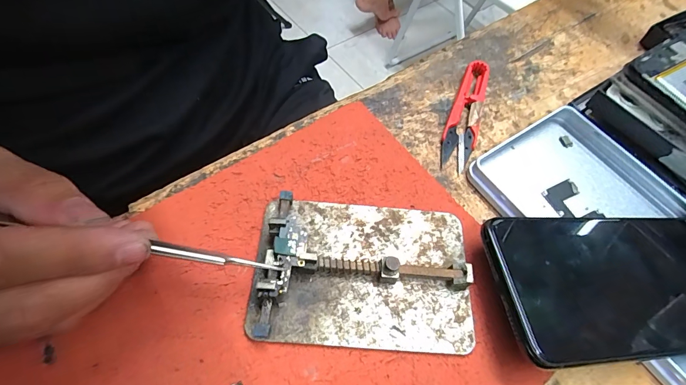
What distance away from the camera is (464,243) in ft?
0.701

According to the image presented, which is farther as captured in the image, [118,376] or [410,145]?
[410,145]

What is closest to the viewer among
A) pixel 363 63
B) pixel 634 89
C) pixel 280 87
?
pixel 634 89

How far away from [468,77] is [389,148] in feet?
0.311

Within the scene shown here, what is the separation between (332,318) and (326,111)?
0.488 ft

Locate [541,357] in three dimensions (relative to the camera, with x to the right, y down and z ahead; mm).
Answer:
(87, 73, 158)

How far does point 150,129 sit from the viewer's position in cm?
29.1

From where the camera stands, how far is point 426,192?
0.764 ft

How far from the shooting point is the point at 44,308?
13.3cm

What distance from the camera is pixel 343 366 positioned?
0.590ft

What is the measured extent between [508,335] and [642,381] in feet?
0.238

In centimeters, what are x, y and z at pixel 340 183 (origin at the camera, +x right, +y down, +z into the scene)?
(-0.1, -0.6, 23.2)

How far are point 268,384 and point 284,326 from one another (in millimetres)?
27

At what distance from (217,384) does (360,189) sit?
13.1cm

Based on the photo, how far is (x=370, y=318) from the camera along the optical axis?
0.188 m

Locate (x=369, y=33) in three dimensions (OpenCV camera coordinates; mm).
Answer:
(101, -601, 1355)

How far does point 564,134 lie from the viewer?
0.266 m

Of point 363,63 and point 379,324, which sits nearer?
point 379,324

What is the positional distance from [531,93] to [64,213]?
313 mm

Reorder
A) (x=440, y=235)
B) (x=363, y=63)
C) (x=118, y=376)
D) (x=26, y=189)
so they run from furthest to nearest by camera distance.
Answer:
(x=363, y=63), (x=440, y=235), (x=118, y=376), (x=26, y=189)

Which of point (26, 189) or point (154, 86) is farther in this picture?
point (154, 86)

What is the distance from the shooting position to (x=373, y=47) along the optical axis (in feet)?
4.377

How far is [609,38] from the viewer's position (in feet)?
1.077
